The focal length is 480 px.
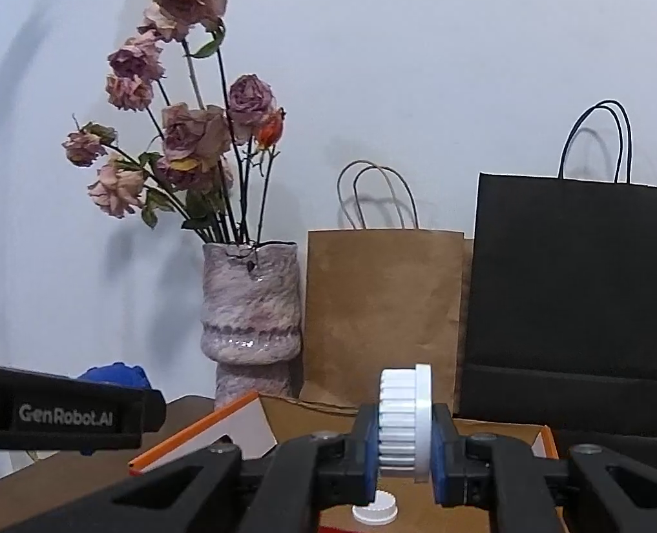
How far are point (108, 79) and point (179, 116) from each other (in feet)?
0.649

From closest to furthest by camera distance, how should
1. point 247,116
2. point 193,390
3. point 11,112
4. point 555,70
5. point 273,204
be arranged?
point 247,116, point 555,70, point 273,204, point 193,390, point 11,112

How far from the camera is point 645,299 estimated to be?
400 millimetres

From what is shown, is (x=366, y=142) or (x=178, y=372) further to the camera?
(x=178, y=372)

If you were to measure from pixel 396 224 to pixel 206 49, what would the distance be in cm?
32.9

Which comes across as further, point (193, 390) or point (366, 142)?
point (193, 390)

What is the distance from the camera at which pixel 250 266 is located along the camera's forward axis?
0.564 m

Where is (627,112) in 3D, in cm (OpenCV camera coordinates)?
(36.5, -20.3, 49.5)

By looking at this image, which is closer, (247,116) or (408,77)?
(247,116)

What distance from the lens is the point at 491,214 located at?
470mm

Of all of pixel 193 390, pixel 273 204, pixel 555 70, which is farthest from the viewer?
pixel 193 390

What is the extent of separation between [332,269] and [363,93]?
247 mm

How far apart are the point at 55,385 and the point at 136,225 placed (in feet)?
2.508

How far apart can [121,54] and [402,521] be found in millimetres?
558

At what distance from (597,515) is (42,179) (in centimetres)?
114.5

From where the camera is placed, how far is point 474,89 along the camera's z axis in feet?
1.879

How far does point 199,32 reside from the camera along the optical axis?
29.16 inches

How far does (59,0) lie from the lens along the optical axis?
3.068 feet

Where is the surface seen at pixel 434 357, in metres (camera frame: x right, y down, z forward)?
(0.120, 0.104, 0.532)

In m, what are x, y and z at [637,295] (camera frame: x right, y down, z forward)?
(0.303, 0.025, 0.404)

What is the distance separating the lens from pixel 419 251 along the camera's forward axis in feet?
1.806

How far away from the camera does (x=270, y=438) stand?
1.747ft

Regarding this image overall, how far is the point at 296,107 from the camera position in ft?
2.211
